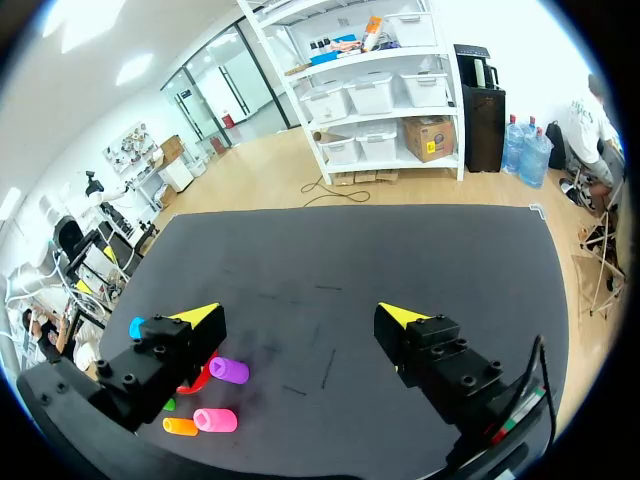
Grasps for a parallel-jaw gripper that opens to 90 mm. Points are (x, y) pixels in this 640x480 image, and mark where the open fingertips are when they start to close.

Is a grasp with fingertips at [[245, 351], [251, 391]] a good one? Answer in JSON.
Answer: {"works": false, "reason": "slips"}

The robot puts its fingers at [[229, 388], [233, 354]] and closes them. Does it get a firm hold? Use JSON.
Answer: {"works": true}

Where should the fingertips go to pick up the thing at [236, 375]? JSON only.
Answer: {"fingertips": [[228, 387], [235, 354]]}

